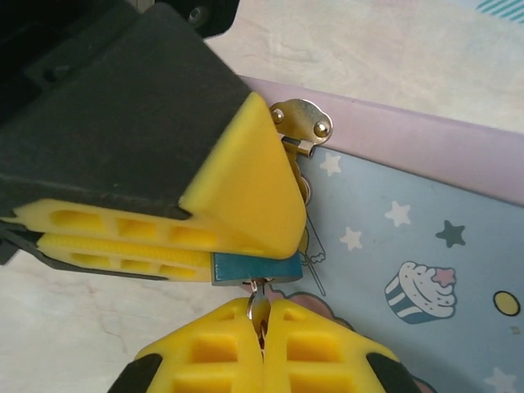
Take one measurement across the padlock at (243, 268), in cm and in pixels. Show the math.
Physical size ≈ 2.4 cm
Opposite edges: (213, 269), (301, 267)
Size in the image = √((301 − 213)² + (269 − 267)²) = 88 px
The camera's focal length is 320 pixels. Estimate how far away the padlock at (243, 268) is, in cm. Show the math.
Distance = focal length × physical size ÷ size in the image = 320 × 2.4 ÷ 88 = 8.7 cm
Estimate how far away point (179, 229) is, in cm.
6.9
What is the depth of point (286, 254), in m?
0.081
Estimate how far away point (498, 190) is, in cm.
7.4
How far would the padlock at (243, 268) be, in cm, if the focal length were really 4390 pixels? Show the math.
Distance = focal length × physical size ÷ size in the image = 4390 × 2.4 ÷ 88 = 119.7 cm
